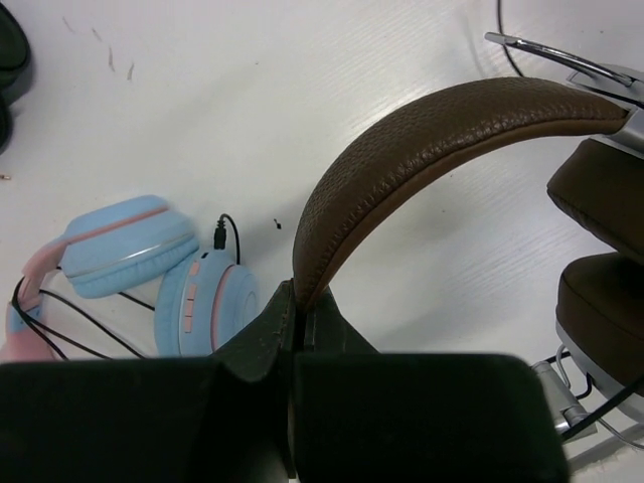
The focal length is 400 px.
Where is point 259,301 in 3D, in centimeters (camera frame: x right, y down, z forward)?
(-5.3, 4.7, 31.2)

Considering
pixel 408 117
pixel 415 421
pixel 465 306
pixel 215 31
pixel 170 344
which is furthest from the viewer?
pixel 465 306

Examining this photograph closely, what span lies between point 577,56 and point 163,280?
33.3cm

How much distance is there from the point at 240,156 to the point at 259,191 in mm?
30

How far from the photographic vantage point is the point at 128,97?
302 millimetres

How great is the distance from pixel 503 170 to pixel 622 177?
7.41 inches

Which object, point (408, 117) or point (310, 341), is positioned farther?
point (408, 117)

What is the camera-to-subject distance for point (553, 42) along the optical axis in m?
0.290

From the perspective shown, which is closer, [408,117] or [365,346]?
[365,346]

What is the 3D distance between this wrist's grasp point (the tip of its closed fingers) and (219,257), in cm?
14.1

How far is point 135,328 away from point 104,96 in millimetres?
187

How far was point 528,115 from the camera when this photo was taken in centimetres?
10.0

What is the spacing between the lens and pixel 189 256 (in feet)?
0.881

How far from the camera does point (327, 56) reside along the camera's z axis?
295mm

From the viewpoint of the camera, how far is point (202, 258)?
267 mm

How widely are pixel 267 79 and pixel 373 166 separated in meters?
0.224

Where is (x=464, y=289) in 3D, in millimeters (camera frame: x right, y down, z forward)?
(112, 38, 318)

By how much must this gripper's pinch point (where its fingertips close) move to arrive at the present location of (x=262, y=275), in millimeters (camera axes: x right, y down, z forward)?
(-45, 8, 171)

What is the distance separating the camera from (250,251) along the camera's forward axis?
12.50 inches

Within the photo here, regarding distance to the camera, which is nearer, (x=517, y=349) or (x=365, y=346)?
(x=365, y=346)

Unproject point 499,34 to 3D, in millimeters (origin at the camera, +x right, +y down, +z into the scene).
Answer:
(128, -153, 288)

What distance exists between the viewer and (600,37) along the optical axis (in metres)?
0.289

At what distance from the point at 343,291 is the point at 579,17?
27.0 centimetres

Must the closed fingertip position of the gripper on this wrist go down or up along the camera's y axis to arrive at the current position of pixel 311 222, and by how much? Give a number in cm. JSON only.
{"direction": "up", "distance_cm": 2.4}

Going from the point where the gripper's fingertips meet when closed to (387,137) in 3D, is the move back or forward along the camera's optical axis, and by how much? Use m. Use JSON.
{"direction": "back", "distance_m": 0.037}

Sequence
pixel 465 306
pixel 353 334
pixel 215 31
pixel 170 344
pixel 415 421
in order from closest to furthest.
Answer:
1. pixel 415 421
2. pixel 353 334
3. pixel 170 344
4. pixel 215 31
5. pixel 465 306

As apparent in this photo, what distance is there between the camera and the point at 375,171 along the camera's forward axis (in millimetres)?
105
